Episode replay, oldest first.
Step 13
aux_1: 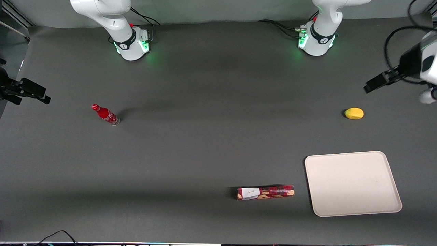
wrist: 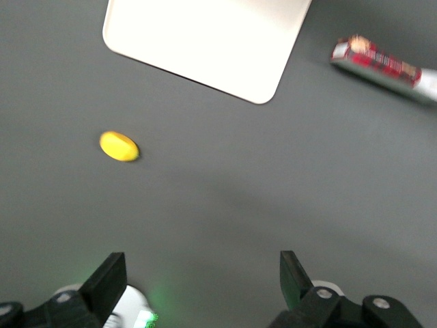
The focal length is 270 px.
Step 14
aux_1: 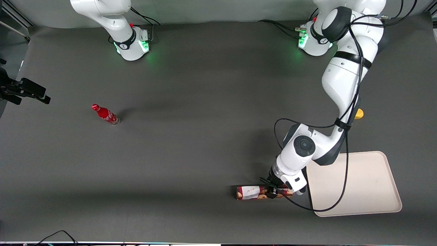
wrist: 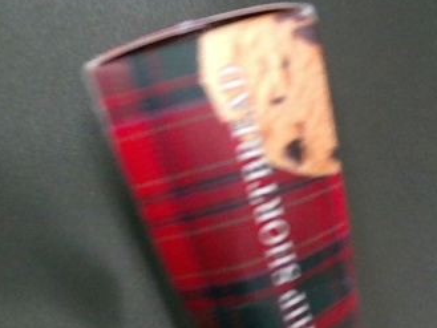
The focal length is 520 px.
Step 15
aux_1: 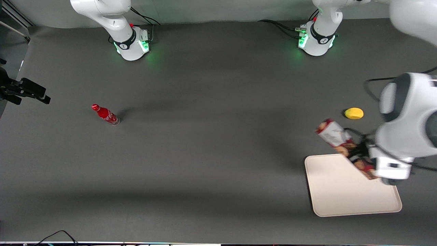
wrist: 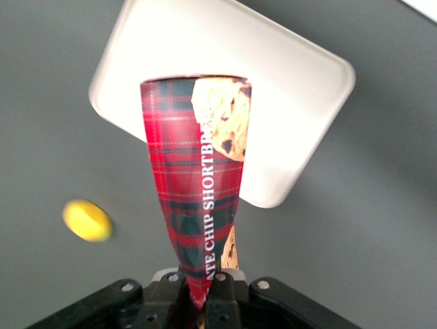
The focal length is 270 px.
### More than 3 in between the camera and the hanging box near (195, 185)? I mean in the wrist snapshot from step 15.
Yes.

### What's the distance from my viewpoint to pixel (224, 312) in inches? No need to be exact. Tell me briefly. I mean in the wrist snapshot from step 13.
I'd estimate 28 in.

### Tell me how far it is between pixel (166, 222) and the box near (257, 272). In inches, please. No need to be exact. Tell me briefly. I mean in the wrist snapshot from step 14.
They're about 1 in apart.

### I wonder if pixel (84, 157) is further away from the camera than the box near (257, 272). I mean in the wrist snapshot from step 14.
Yes.

